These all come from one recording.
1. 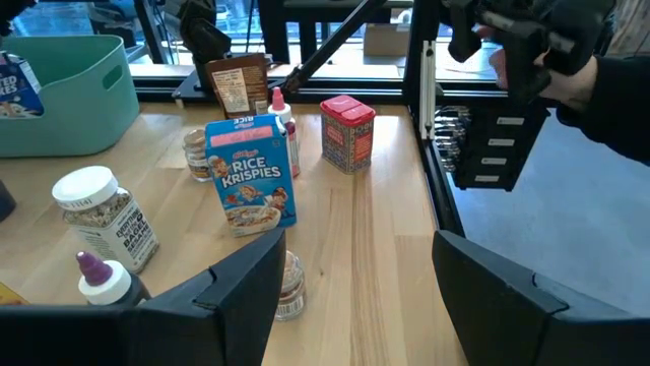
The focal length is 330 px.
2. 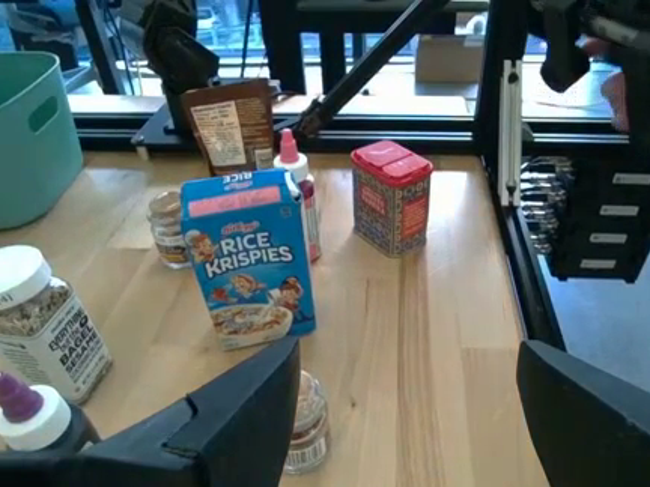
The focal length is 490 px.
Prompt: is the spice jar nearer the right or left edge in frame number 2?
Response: left

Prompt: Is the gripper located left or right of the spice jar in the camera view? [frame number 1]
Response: right

